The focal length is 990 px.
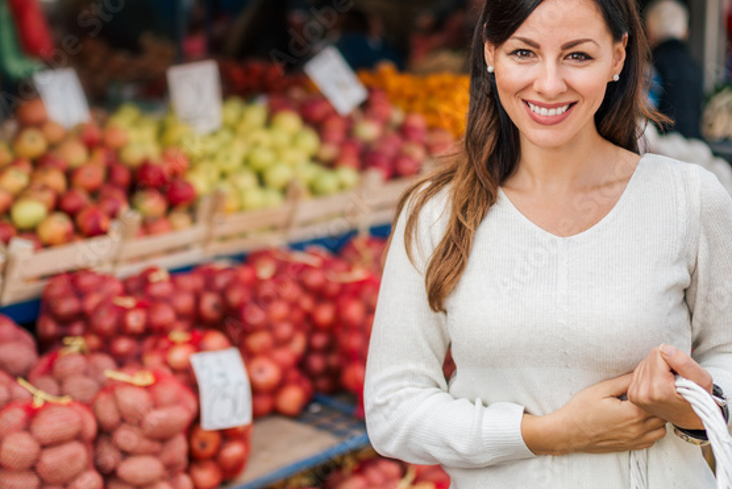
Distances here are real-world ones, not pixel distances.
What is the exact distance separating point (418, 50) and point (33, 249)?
17.5 ft

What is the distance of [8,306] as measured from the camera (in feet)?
11.3

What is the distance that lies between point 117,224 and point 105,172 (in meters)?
0.52

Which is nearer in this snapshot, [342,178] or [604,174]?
[604,174]

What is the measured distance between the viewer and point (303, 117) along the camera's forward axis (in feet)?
17.7

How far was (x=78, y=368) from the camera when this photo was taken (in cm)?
295

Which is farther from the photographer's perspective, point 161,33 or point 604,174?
point 161,33

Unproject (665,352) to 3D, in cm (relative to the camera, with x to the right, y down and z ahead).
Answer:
(45, 16, 147)

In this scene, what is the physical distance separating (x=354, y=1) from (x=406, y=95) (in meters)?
3.32

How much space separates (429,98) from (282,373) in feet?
9.41

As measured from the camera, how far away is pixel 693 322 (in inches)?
67.1

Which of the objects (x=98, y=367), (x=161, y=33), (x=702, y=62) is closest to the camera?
(x=98, y=367)

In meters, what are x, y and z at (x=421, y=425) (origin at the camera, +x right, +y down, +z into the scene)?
(0.10, 0.31, 1.68)

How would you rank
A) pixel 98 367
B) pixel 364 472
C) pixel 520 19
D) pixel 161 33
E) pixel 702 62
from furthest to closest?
pixel 161 33, pixel 702 62, pixel 364 472, pixel 98 367, pixel 520 19

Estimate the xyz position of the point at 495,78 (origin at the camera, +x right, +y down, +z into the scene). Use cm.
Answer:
(23, -29, 171)

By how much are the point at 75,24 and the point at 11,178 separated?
520 cm

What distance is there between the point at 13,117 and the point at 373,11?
5.36 m

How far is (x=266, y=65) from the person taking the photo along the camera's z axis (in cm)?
646

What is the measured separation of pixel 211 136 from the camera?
4906 millimetres

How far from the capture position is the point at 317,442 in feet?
10.9

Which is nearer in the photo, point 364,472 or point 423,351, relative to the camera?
point 423,351

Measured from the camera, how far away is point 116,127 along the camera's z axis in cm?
455

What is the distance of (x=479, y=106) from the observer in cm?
179
